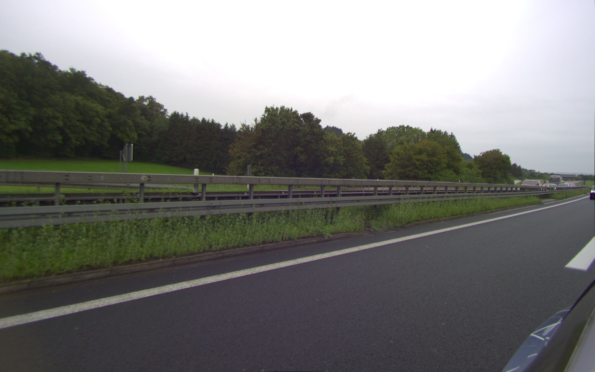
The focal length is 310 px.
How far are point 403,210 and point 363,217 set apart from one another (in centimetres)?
263

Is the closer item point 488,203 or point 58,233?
point 58,233

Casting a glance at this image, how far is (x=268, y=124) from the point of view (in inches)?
1400

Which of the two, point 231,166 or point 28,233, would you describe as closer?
point 28,233

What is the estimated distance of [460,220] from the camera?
1235 cm

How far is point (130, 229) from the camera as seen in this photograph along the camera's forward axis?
18.5 feet

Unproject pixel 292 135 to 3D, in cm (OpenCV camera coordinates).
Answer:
(-15, -547, 3737)

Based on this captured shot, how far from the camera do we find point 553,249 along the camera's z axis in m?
7.15

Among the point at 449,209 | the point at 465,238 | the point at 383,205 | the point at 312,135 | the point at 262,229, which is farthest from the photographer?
the point at 312,135

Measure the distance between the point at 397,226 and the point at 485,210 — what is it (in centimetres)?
878

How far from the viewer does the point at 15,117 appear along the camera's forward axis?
71925 mm

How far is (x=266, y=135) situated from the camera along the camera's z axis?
117 ft

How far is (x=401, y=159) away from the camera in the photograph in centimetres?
5686

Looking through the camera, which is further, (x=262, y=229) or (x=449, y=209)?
(x=449, y=209)

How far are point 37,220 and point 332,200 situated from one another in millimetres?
7011

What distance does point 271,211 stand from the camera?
27.2 ft

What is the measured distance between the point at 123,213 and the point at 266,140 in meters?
30.4

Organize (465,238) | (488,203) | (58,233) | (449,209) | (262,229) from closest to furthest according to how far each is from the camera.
(58,233), (262,229), (465,238), (449,209), (488,203)

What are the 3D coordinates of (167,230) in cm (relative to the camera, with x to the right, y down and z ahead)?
(-244, 89, 596)

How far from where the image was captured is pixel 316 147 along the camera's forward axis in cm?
3744

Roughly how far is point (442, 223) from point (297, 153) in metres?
25.8

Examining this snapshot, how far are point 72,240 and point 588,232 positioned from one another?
13850mm

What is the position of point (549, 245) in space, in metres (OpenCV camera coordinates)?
(6.23, 1.49, 7.49)
